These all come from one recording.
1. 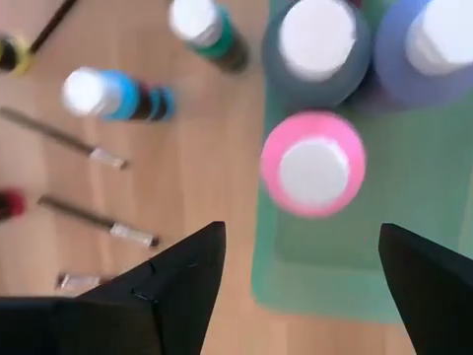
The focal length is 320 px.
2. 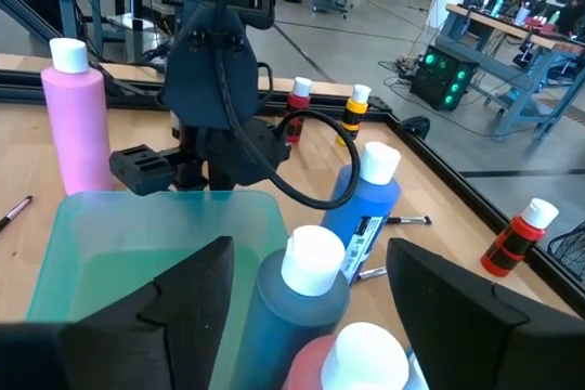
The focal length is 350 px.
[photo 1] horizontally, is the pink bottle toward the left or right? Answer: right
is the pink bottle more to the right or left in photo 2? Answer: left
